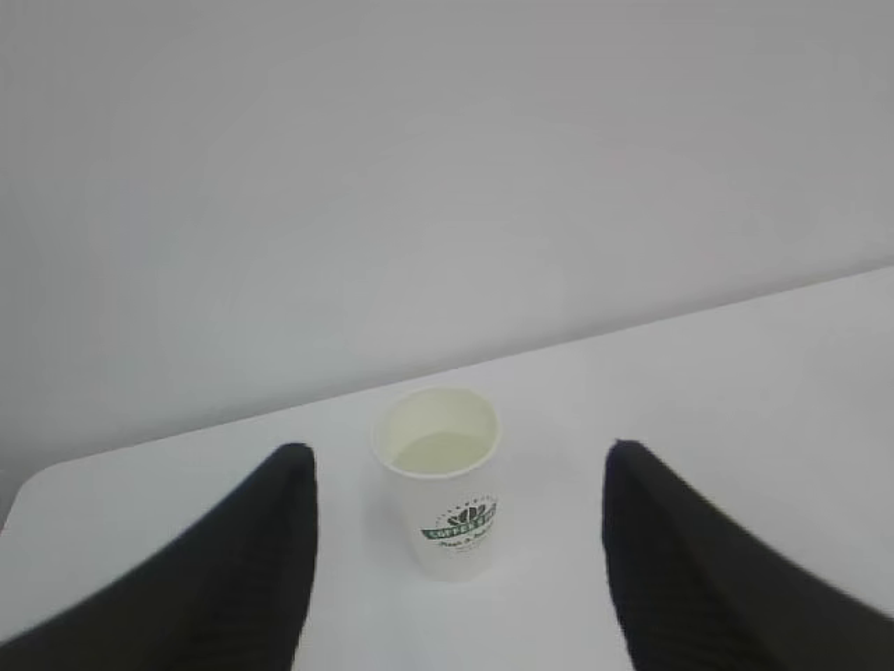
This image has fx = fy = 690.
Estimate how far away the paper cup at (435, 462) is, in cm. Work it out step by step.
Actual span ≈ 12.7 cm
Endpoints: (433, 576), (437, 388)
Span in the image = sqrt((437 - 433)^2 + (576 - 388)^2) = 188 px
Distance from the camera = focal length * actual span / span in the image = 690 * 12.7 / 188 = 46.6 cm
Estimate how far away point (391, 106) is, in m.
0.526
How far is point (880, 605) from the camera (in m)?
0.416
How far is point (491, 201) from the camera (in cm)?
59.4
